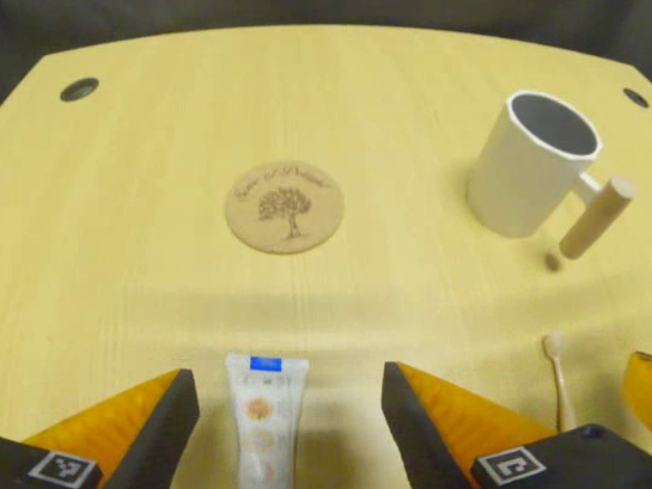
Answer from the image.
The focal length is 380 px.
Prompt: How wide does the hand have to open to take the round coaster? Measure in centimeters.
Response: Approx. 10.0 cm.

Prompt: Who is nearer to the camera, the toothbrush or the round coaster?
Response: The toothbrush.

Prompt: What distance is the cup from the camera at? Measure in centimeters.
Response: Approx. 22.4 cm.

